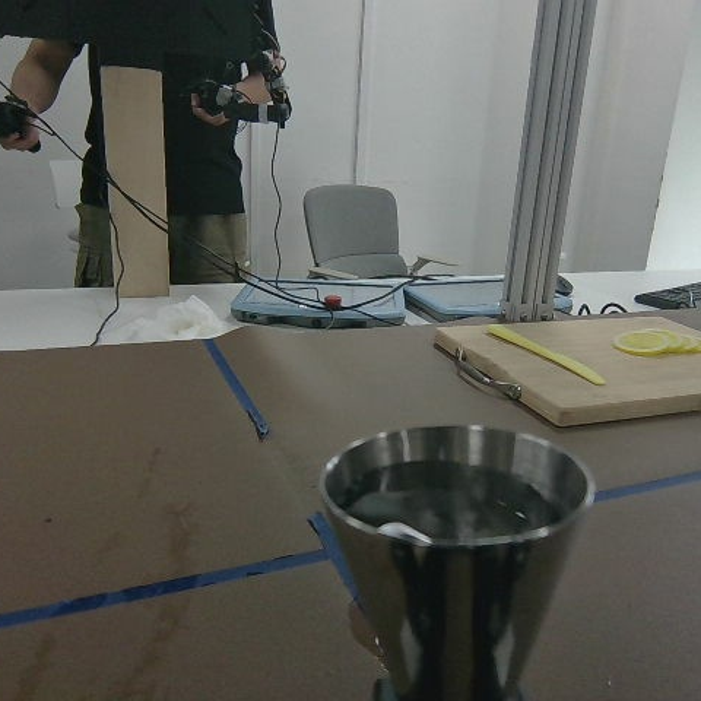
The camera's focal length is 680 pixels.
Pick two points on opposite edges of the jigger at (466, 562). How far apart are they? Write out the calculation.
Real size ≈ 5.8 cm
Opposite edges: (343, 562), (564, 562)
Size in pixels = 564 − 343 = 221 px
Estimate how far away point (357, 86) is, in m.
2.600
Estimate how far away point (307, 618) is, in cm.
32.6
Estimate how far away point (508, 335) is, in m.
0.723
